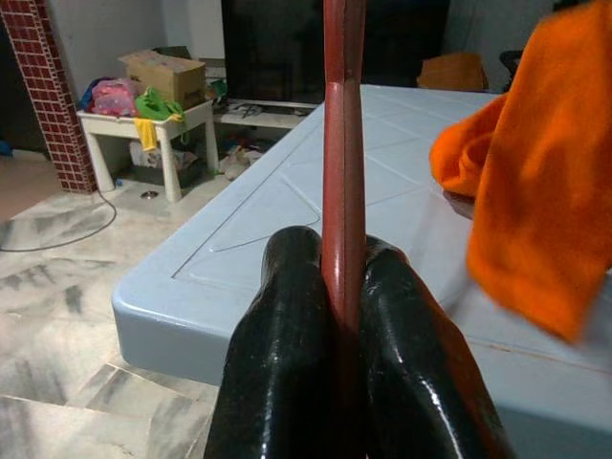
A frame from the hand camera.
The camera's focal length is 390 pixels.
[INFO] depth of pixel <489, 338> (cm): 19
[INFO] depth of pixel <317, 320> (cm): 6
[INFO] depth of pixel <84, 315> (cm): 121
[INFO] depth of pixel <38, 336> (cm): 113
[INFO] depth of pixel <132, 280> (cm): 22
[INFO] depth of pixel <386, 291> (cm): 7
